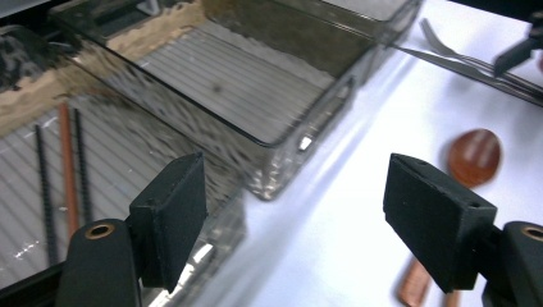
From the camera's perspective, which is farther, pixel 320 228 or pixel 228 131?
pixel 320 228

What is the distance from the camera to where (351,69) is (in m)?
0.21

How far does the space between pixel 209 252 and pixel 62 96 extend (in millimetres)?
249

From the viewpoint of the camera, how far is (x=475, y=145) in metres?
0.24

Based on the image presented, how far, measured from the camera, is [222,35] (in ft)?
1.17

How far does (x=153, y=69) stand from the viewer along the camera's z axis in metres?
0.32

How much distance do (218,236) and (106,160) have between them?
14.9 cm

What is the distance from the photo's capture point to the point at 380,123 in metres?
0.28

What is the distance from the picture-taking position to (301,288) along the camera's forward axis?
7.54 inches

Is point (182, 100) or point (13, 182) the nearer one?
point (182, 100)

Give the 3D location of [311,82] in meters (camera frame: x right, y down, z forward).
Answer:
(0.045, -0.080, 0.314)

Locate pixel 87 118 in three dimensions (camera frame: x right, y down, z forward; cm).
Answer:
(-18.1, -3.5, 27.2)

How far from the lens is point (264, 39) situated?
323mm

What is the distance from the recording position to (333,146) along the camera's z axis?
0.27 m

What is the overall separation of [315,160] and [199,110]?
0.12 meters

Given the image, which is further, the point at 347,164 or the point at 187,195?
the point at 347,164

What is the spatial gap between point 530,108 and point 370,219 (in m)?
0.24
